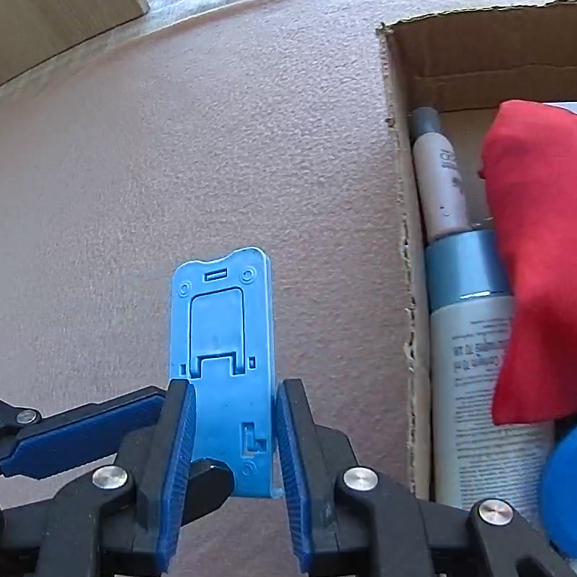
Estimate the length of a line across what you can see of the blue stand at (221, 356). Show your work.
Real span ≈ 6.4 cm
Endpoints: (216, 259), (228, 466)
Span in the image = sqrt((228 - 216)^2 + (466 - 259)^2) = 207 px
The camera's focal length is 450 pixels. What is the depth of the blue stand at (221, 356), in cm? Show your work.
Distance from the camera = focal length * real span / span in the image = 450 * 6.4 / 207 = 13.9 cm
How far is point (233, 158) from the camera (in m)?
0.263
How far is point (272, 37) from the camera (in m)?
0.293
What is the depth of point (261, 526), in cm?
17.7
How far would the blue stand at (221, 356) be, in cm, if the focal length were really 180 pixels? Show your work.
Distance from the camera = focal length * real span / span in the image = 180 * 6.4 / 207 = 5.6 cm
